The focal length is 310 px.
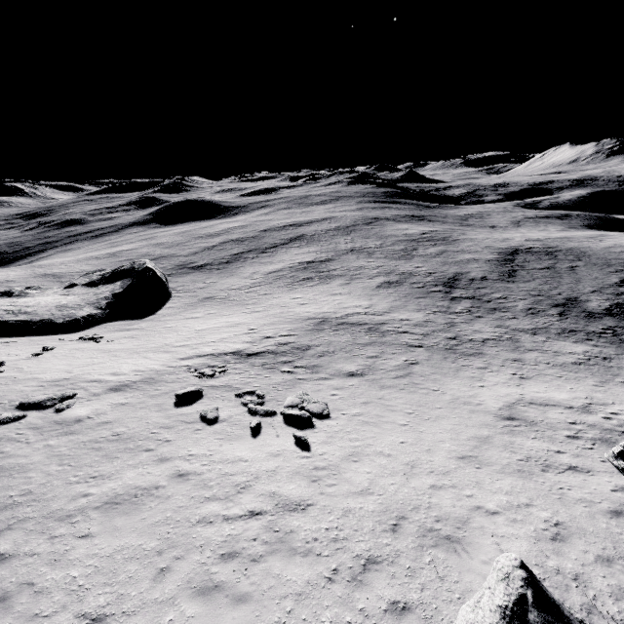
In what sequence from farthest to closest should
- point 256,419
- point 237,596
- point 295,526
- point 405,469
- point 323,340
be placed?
point 323,340
point 256,419
point 405,469
point 295,526
point 237,596

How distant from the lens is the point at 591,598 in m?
7.08

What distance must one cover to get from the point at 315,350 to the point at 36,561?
16491mm

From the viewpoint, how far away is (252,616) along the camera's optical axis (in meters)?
6.35

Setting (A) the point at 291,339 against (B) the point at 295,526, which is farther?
(A) the point at 291,339

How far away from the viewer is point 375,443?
12.4 m

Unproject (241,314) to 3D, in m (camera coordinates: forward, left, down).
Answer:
(32.12, 7.28, 0.25)

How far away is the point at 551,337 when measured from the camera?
26.2 metres

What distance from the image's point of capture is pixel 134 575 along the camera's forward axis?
7.06 m

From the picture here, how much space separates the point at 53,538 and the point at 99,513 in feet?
3.35

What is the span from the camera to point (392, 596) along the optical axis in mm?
6797

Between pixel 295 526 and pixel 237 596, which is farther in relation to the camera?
pixel 295 526

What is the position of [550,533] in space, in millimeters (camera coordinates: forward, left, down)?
(8711, -6656, 6193)

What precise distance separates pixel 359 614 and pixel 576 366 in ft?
75.9

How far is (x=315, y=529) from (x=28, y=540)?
23.6 feet

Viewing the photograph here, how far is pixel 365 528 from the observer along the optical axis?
27.7 ft

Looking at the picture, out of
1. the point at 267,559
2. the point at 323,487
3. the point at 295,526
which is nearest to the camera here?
the point at 267,559

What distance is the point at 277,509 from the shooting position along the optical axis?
891cm

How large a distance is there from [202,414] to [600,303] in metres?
38.9

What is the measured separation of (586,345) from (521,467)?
20.0m

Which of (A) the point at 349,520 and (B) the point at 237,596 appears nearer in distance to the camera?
(B) the point at 237,596

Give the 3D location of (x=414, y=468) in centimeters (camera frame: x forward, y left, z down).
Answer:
(1102, -363, 553)

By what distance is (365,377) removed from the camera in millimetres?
18469
